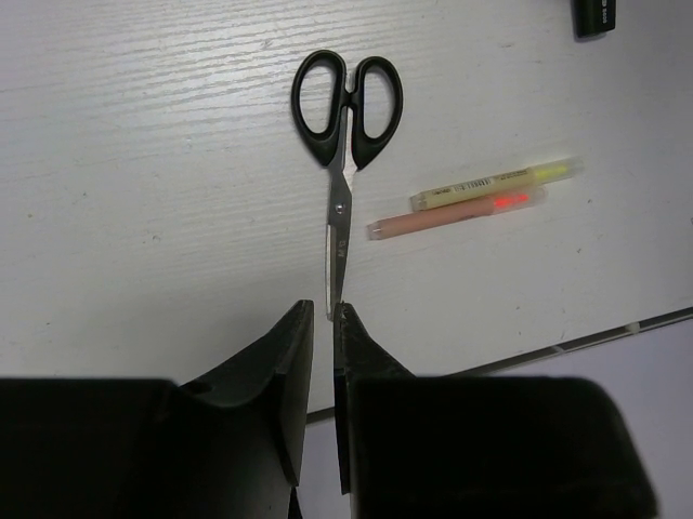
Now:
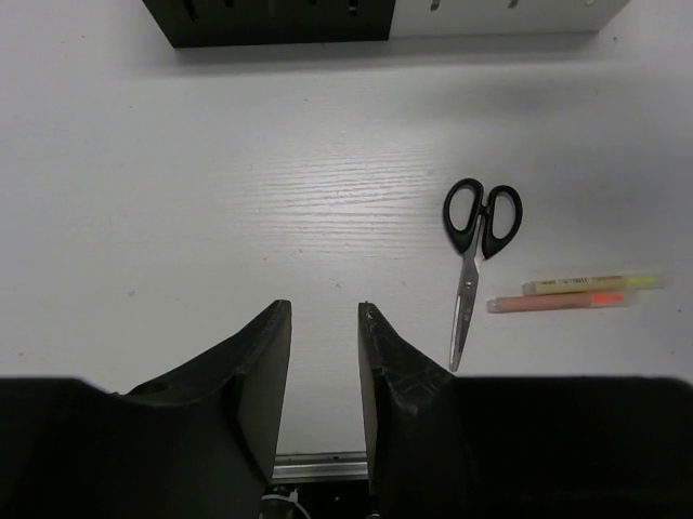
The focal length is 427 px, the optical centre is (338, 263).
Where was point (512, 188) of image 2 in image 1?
[387, 60]
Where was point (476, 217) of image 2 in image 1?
[340, 111]
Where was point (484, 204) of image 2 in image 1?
[349, 90]
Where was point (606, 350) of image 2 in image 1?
[511, 262]
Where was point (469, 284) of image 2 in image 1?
[340, 208]
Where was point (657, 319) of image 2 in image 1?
[566, 215]
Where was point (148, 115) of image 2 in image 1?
out of view
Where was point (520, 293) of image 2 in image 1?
[407, 210]
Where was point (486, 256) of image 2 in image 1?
[359, 166]
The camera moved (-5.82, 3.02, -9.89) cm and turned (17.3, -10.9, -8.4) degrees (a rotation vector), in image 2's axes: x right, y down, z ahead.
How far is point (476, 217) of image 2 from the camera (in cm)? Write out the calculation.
In image 1: (340, 111)
Lens distortion: small
Corrected for the turn = (340, 111) rotated by (-17.3, 10.9, 8.4) degrees = (432, 252)
Disparity in x = 432 - 476 = -44 px
Pixels from centre = 432 - 338 = 94 px
Depth = (focal length * move right - pixels from centre * move ahead) / disparity = (427 * (-5.82) - 94 * (-9.89)) / (-44) = (-2485.14 - (-929.66)) / (-44) = -1555.48 / (-44) = 35.4 cm
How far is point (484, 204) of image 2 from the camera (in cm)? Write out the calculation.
In image 1: (349, 90)
Lens distortion: small
Corrected for the turn = (349, 90) rotated by (-17.3, 10.9, 8.4) degrees = (443, 234)
Disparity in x = 443 - 484 = -41 px
Pixels from centre = 443 - 338 = 105 px
Depth = (focal length * move right - pixels from centre * move ahead) / disparity = (427 * (-5.82) - 105 * (-9.89)) / (-41) = (-2485.14 - (-1038.45)) / (-41) = -1446.69 / (-41) = 35.3 cm
